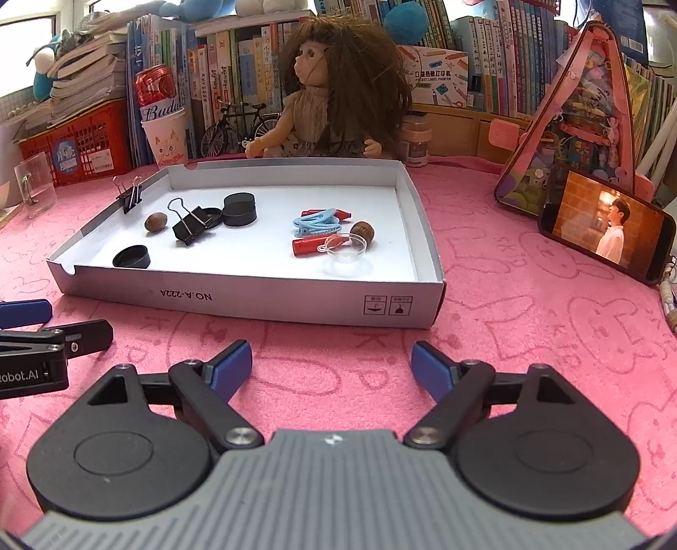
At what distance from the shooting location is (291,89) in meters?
0.41

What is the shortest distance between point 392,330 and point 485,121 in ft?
1.39

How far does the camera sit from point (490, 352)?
0.17 meters

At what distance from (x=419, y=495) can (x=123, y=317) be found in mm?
215

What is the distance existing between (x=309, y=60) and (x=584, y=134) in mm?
346

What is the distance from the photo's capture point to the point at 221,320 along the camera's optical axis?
0.19 m

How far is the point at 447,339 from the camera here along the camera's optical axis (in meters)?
0.18

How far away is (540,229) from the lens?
0.923 ft

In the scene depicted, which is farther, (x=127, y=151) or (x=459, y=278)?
(x=127, y=151)

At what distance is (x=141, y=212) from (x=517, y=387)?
37.6 centimetres

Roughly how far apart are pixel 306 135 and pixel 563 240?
1.154 feet

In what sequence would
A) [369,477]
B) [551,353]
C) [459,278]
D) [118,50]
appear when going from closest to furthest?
1. [369,477]
2. [551,353]
3. [459,278]
4. [118,50]

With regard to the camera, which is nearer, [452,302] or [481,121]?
[452,302]

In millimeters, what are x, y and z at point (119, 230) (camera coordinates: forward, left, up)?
(272, 224, 40)

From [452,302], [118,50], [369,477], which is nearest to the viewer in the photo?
[369,477]

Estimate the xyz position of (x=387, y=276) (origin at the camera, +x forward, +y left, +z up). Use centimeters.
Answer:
(22.3, -3.8, -0.5)

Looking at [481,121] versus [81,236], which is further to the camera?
[481,121]

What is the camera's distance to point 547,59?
0.37 meters

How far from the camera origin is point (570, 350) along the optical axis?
0.16 metres

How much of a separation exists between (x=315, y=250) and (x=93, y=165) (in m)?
0.57

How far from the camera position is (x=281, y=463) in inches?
1.89

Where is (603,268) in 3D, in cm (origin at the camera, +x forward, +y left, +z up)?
(23.2, -27.1, 0.1)

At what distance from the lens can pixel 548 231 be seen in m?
0.28
